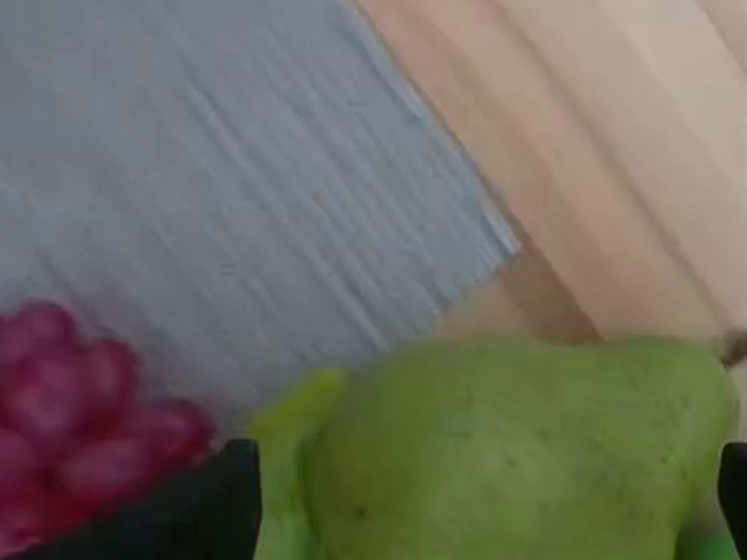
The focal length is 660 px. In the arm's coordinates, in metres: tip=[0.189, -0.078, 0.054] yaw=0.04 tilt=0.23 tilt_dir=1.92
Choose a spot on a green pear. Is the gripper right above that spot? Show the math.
Green pear: at (516, 500)
Where the gripper would land: (502, 448)
Gap right in the picture: about 0.004 m
Gap up in the picture: about -0.010 m
Picture right, in the arm's axes = (cos(yaw), sin(yaw)) = (cos(0.04), sin(0.04)) = (0.999, 0.040)
Picture up, in the arm's axes = (-sin(yaw), cos(yaw)) = (-0.040, 0.999)
Move = gap right * picture right + gap up * picture up = 0.004 * (0.999, 0.040) + (-0.010) * (-0.040, 0.999) = (0.004, -0.010) m
New position = tip + move = (0.189, -0.078) + (0.004, -0.010) = (0.193, -0.088) m
Length of the move = sqrt(0.004^2 + (-0.010)^2) = 0.011 m
Lined up (within 0.02 m)? 0.011 < 0.02, so yes
